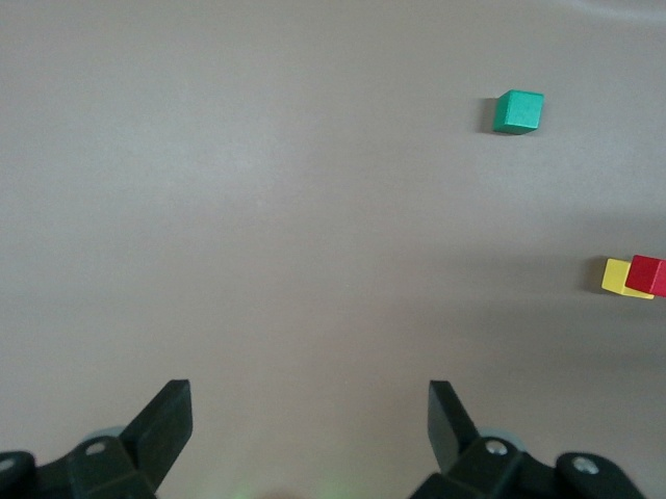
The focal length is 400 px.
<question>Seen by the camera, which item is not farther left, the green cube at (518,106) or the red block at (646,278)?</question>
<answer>the red block</answer>
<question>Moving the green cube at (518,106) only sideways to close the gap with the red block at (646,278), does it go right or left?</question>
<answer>right</answer>
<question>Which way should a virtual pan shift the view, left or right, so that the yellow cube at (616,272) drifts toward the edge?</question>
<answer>left</answer>
